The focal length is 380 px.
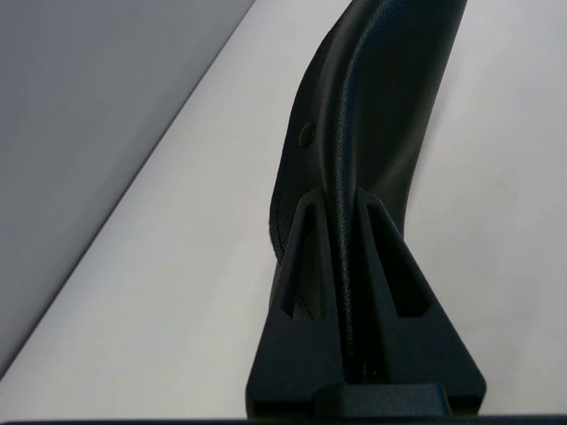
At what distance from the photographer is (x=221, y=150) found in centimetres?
25.9

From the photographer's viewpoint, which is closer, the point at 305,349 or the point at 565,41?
the point at 305,349

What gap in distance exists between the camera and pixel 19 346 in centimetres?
23.5

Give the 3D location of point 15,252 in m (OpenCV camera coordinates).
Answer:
(-0.137, 0.021, 0.205)

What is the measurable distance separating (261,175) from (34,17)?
13.3 centimetres

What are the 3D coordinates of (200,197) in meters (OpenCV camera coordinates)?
(-0.052, -0.010, 0.249)

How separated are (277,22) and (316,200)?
22.8 cm

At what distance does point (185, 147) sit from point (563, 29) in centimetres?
27.0

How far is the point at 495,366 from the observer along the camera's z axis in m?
0.187

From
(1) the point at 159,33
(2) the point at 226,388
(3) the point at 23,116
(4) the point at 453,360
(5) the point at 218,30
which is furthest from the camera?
(5) the point at 218,30

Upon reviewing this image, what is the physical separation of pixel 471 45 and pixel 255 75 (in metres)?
0.151

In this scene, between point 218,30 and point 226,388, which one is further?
point 218,30

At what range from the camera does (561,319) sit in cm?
18.8

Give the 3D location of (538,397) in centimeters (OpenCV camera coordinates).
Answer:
(12.8, 9.3, 17.9)

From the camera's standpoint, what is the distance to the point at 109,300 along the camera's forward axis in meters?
0.236

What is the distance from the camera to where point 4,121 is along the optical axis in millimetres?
173

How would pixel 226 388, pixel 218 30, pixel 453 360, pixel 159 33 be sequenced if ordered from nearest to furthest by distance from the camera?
1. pixel 453 360
2. pixel 226 388
3. pixel 159 33
4. pixel 218 30

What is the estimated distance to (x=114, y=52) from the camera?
0.208m

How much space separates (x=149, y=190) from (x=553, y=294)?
9.81 inches

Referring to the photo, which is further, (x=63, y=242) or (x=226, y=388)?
(x=63, y=242)

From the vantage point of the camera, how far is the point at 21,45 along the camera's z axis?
16.6 cm

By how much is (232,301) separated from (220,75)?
6.38 inches

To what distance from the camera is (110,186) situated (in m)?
0.247
